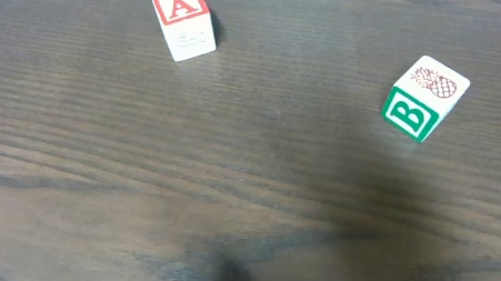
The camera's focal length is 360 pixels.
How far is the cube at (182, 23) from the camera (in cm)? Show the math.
True size ≈ 3.1 cm
Endpoints: (162, 30), (210, 14)
Size in pixels = √((210 - 162)² + (30 - 14)²) = 51 px
Depth = focal length · true size / size in pixels = 360 · 3.1 / 51 = 21.9 cm
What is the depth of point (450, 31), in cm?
25.1
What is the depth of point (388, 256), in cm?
18.5
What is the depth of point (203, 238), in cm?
19.2
